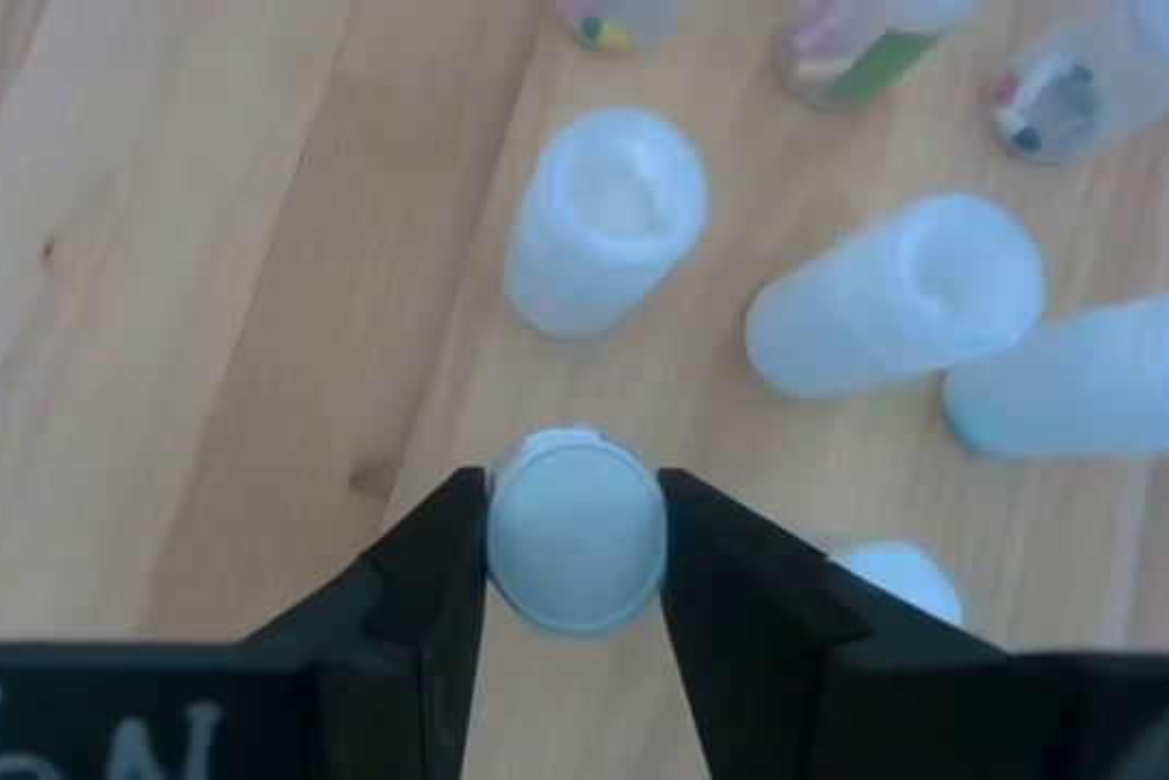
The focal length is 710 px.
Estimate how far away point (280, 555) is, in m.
0.211
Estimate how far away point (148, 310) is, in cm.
21.8
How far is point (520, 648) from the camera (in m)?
0.171
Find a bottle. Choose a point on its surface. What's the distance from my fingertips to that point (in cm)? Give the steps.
Where the fingertips would meet: at (567, 512), depth ≈ 10.9 cm
Bottle: at (921, 295), depth ≈ 13.0 cm
Forward = object depth - fingertip depth = 13.0 - 10.9 = 2.1 cm
Right of the fingertips ≈ 6.8 cm
Down from the fingertips ≈ -3.6 cm
Total distance = √(forward² + right² + down²) = √(2.1² + 6.8² + (-3.6)²) = 8.0 cm
